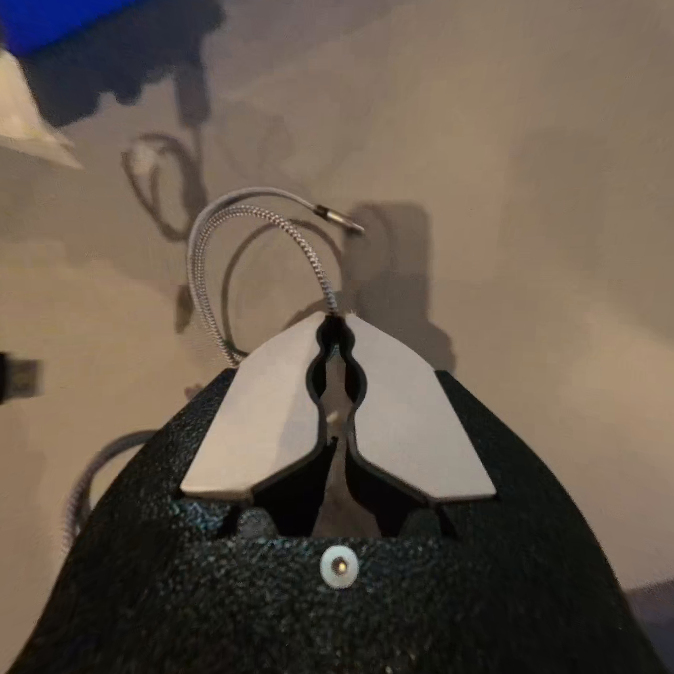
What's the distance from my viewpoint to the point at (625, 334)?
about 7.0 inches
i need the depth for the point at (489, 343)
about 7.1 inches
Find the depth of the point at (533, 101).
about 7.6 inches
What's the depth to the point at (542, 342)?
about 7.0 inches
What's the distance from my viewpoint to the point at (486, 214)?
about 7.4 inches
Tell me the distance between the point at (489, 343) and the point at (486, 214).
about 2.9 inches
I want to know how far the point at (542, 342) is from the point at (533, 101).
about 5.6 inches
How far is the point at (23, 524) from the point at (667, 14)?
about 18.6 inches
